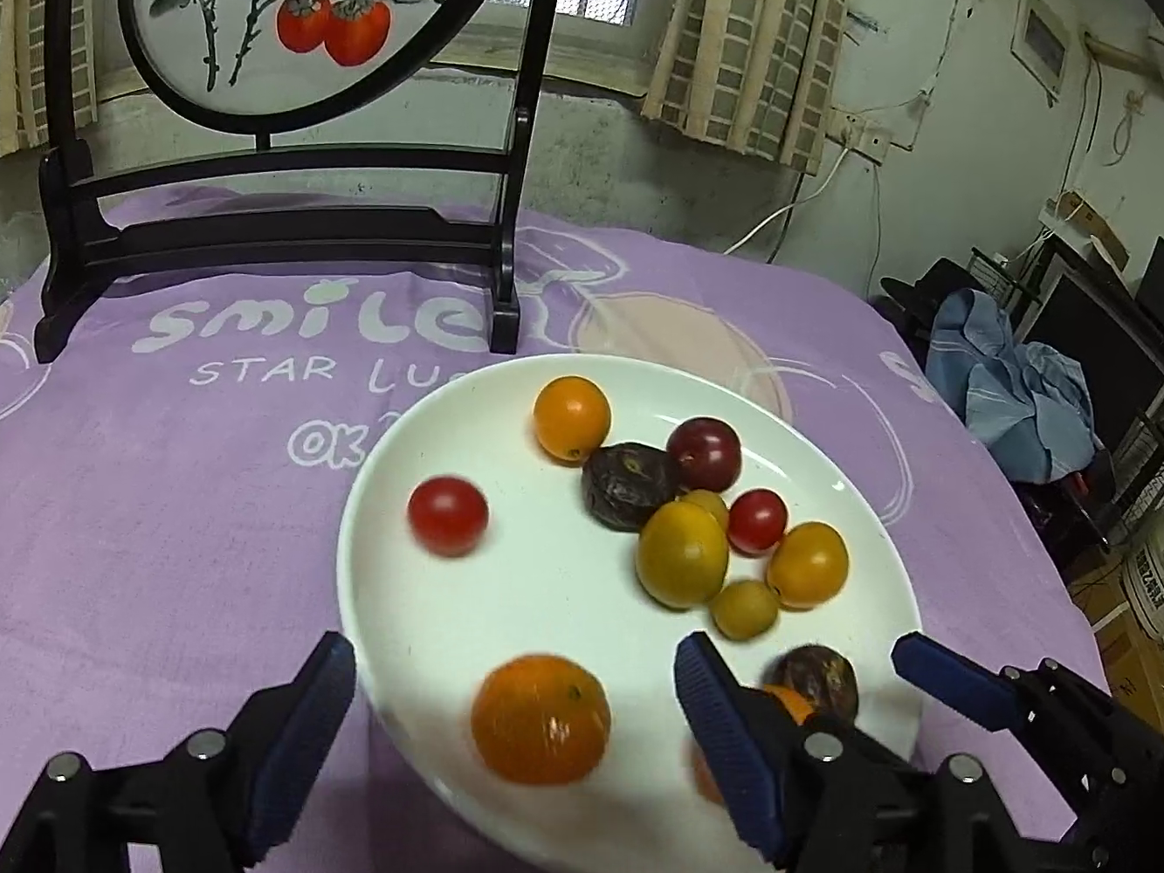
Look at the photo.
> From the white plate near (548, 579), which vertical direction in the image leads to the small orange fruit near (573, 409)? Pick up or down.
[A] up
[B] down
[A] up
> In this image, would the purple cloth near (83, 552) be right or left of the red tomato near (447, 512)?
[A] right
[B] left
[B] left
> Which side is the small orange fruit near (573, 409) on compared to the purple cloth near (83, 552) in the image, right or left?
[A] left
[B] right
[B] right
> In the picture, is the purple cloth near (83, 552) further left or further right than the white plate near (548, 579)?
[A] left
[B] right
[A] left
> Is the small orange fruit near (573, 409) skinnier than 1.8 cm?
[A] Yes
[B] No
[B] No
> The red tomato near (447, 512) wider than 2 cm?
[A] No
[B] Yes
[B] Yes
